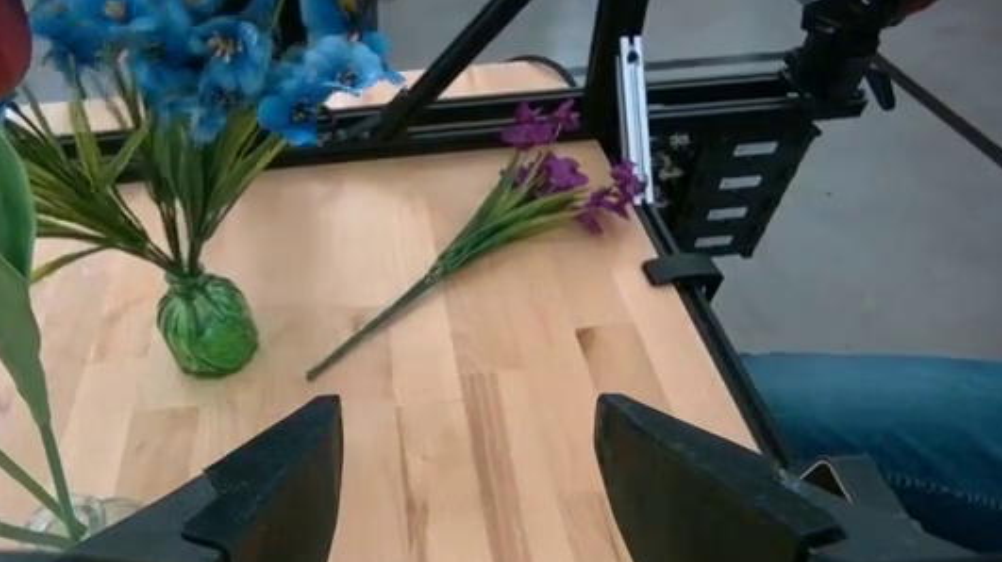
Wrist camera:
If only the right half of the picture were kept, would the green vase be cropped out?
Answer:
yes
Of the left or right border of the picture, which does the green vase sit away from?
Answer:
right
